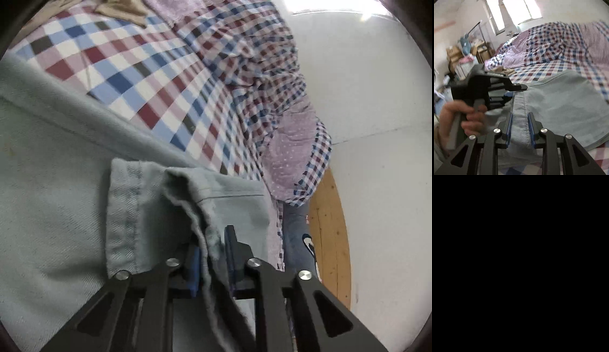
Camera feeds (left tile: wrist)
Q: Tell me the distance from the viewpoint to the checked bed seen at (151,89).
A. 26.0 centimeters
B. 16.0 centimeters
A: B
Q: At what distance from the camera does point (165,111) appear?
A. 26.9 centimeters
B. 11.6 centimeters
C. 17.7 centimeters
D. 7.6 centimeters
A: C
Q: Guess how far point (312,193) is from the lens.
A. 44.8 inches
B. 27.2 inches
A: B
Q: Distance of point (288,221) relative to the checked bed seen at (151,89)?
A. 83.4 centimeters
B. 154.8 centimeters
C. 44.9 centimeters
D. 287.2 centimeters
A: A
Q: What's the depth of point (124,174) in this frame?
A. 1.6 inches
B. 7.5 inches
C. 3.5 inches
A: C
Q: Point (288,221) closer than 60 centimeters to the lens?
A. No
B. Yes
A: A
